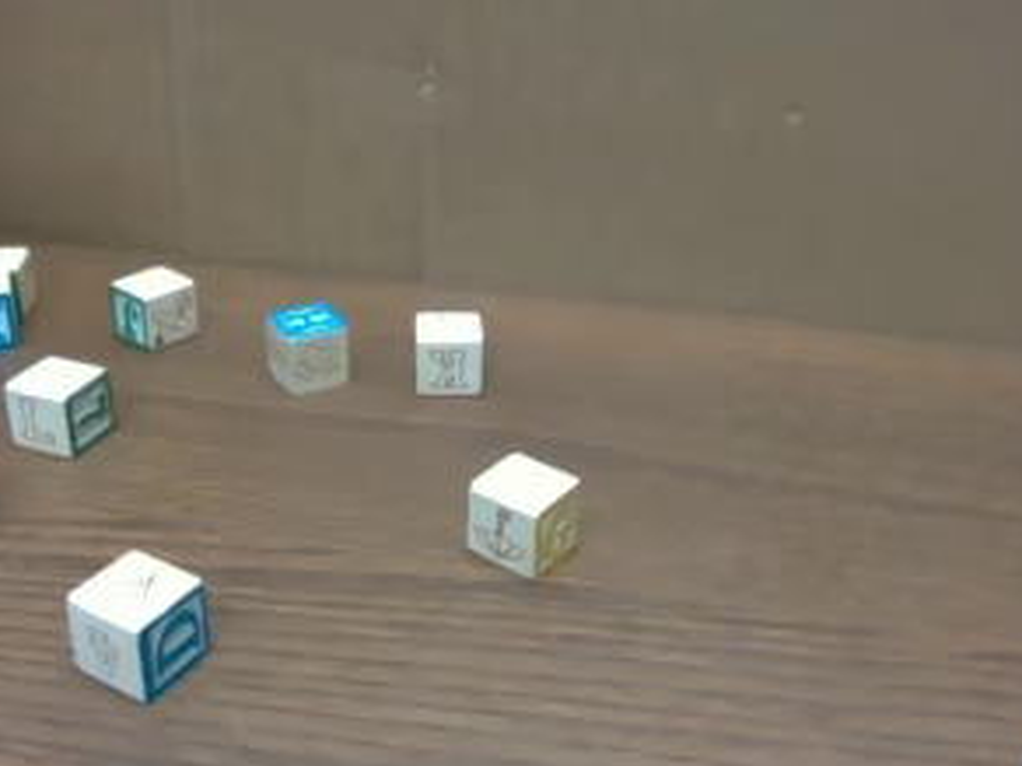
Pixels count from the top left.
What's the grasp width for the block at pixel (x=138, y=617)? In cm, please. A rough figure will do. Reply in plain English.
Best guess: 4 cm.
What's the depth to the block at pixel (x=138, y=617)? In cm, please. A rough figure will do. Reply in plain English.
Around 34 cm.
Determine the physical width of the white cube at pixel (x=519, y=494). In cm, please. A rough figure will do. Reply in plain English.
I'd estimate 4 cm.
